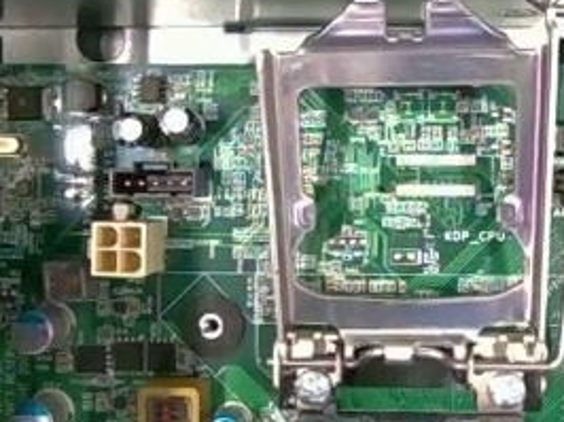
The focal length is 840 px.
- Give the depth of point 433,416 relative to the camera.
- Approx. 0.153m.
- Distance, point 3,331 to point 253,183?
- Approx. 0.056m.
- Point 391,121 is less than 0.24m from camera, true? Yes or no?
- Yes.
- What's the straight distance from point 406,251 over to point 391,121?
- Approx. 0.025m.
- What depth would a depth sensor at the camera report for point 81,107?
- Approx. 0.163m.
- what is distance of point 253,183 to the camera
- Approx. 0.161m.
- Depth to point 3,331, please.
- Approx. 0.168m.
- Distance of point 406,251 from the lens?
- Approx. 0.157m.
